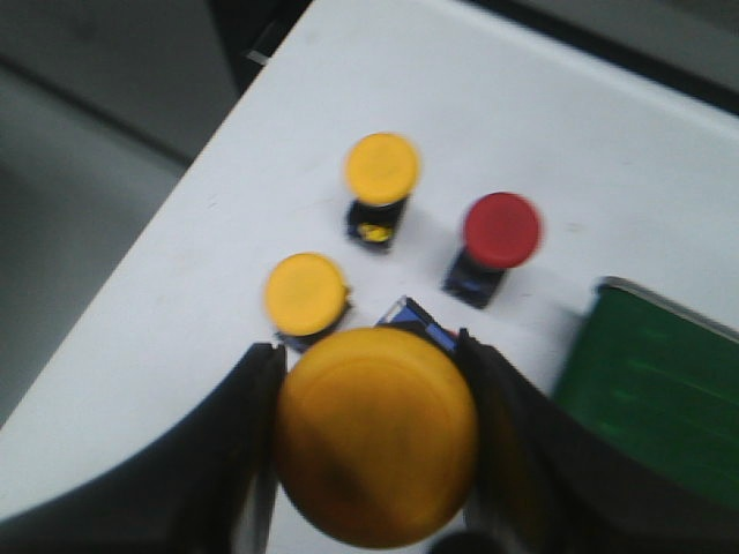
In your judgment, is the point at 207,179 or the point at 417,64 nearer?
the point at 207,179

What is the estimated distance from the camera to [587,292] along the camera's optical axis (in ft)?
1.07

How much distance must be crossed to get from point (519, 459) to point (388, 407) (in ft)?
0.08

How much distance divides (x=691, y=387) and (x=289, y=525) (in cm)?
20.1

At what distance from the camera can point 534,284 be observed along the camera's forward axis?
327 mm

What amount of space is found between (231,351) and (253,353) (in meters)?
0.22

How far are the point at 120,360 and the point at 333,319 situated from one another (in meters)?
0.14

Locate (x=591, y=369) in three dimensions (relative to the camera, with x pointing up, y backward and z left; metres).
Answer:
(-0.051, -0.247, -0.096)

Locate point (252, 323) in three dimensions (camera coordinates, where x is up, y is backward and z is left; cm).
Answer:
(-4.1, -32.3, 6.7)

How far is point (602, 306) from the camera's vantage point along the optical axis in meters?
0.26

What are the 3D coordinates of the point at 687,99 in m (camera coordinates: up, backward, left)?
(0.097, -0.364, -0.202)

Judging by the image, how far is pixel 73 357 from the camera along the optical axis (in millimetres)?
320

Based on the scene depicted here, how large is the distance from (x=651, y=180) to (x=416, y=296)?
0.16 meters

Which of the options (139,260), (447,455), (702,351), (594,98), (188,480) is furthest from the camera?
(594,98)

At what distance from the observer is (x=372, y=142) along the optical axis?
27.6 cm

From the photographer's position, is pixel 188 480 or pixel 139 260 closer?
pixel 188 480

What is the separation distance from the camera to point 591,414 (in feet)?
0.78

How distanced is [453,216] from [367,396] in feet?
0.82

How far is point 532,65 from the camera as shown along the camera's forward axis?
37.6 centimetres

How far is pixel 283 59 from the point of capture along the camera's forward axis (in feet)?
1.25

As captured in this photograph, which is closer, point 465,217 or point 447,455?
point 447,455

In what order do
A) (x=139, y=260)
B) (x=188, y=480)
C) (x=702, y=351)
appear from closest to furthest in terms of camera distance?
(x=188, y=480) → (x=702, y=351) → (x=139, y=260)

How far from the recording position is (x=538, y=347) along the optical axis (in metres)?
0.32
